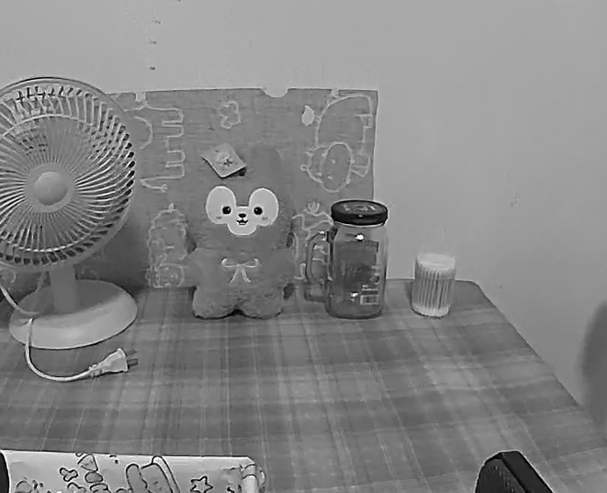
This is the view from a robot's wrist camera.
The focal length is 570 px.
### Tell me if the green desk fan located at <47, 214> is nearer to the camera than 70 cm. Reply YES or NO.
YES

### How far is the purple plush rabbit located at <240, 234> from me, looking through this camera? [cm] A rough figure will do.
70

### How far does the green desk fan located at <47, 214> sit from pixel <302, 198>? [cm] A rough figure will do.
37

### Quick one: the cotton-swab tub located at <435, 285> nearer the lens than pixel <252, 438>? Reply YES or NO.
NO

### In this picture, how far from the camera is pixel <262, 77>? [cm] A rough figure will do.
73

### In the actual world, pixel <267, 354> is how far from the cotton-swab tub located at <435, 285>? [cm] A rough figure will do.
24

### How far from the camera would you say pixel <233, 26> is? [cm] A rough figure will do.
71

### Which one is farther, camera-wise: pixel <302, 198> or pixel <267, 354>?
pixel <302, 198>

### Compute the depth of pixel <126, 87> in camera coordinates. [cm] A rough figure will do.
71

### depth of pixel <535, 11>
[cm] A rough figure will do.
75

